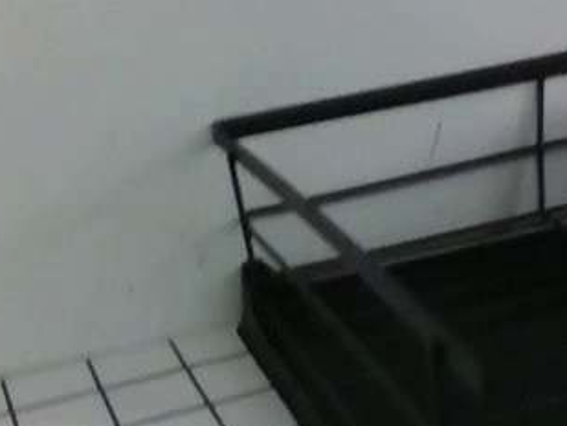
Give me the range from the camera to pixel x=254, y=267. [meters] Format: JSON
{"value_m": 0.61}
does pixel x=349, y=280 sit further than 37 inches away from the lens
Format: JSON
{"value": false}
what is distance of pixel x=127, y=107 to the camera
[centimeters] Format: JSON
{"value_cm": 56}
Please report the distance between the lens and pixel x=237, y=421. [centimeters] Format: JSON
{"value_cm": 54}
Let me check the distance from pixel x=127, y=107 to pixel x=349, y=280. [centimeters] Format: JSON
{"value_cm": 16}
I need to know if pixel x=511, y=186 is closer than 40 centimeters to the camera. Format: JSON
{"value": false}
